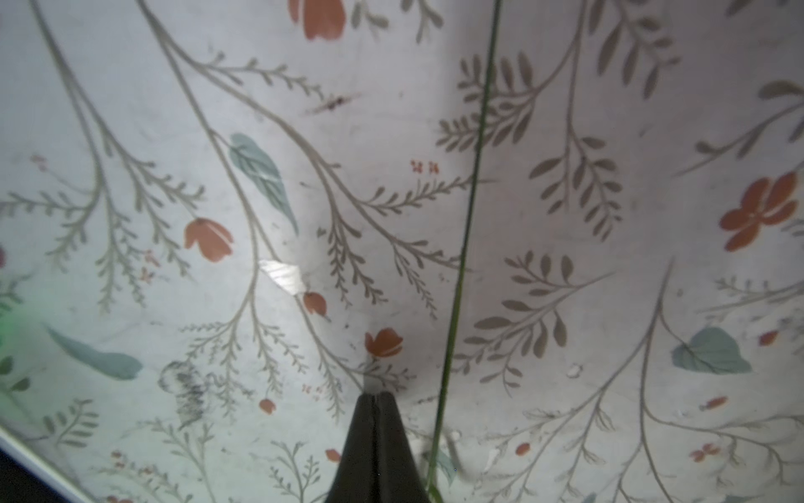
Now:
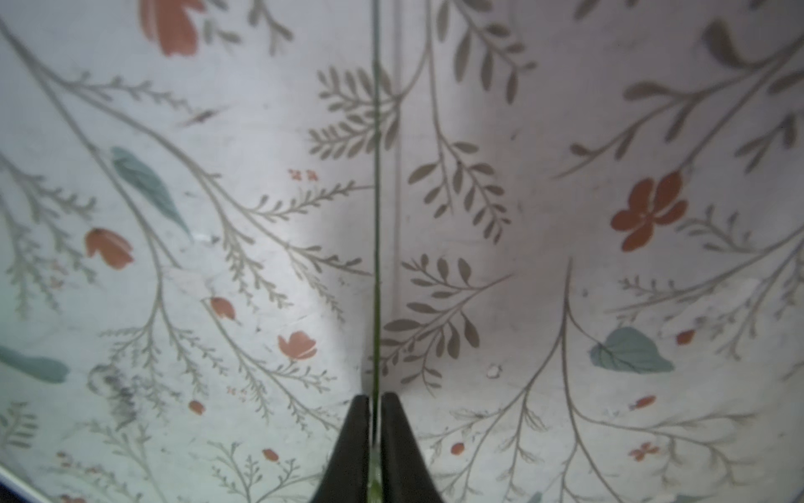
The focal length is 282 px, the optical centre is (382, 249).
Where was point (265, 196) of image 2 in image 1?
[381, 188]
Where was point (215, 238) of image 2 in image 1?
[321, 230]
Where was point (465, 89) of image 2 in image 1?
[605, 83]
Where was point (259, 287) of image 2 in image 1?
[356, 282]
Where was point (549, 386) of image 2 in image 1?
[625, 386]
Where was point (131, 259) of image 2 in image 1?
[229, 251]
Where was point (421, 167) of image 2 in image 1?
[544, 162]
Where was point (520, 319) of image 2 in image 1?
[611, 318]
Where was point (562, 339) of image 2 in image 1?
[648, 339]
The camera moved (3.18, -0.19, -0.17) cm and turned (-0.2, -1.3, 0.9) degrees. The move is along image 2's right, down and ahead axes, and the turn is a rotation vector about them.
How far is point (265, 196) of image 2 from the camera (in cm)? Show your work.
Same point in image 1: (381, 188)
Lens distortion: small
With the camera's turn undone = (381, 188) rotated by (0.2, 1.3, -0.9) degrees = (386, 187)
Parallax in x = 386 - 265 = 121 px
Pixels from centre = 386 - 382 = 4 px
Depth = (focal length * move right - pixels from centre * move ahead) / parallax = (282 * 3.18 - 4 * (-0.17)) / 121 = (896.76 - (-0.68)) / 121 = 897.44 / 121 = 7.4 cm
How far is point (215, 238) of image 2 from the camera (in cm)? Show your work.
Same point in image 1: (321, 230)
Lens distortion: small
With the camera's turn undone = (321, 230) rotated by (0.2, 1.3, -0.9) degrees = (327, 230)
Parallax in x = 327 - 215 = 112 px
Pixels from centre = 327 - 382 = -55 px
Depth = (focal length * move right - pixels from centre * move ahead) / parallax = (282 * 3.18 - (-55) * (-0.17)) / 112 = (896.76 - 9.35) / 112 = 887.41 / 112 = 7.9 cm
